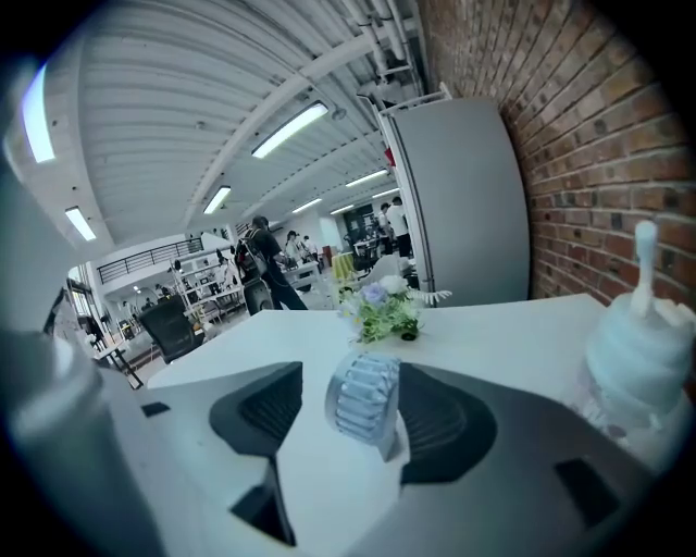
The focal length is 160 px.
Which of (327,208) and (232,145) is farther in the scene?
(327,208)

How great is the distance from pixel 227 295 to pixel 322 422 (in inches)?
182.33

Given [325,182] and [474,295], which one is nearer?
[474,295]

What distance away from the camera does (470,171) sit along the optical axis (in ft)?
1.747

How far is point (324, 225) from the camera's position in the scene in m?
4.249

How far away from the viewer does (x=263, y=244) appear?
1487 mm

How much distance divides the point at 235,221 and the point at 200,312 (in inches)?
107.88

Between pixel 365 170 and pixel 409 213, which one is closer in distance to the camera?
pixel 409 213

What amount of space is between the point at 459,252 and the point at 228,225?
5.349 metres

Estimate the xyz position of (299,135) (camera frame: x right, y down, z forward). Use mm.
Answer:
(-841, -2399, 2133)

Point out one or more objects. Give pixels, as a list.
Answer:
- small pale-blue fan (364, 403)

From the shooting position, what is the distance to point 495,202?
0.532 meters

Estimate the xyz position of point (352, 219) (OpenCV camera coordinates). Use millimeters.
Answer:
(64, -1699, 4379)

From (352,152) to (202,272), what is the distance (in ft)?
15.305

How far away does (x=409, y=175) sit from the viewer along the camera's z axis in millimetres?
643

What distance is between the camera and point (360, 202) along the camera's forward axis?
4147 mm

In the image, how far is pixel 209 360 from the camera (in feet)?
1.307

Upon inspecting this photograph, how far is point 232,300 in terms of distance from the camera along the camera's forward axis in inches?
145.62
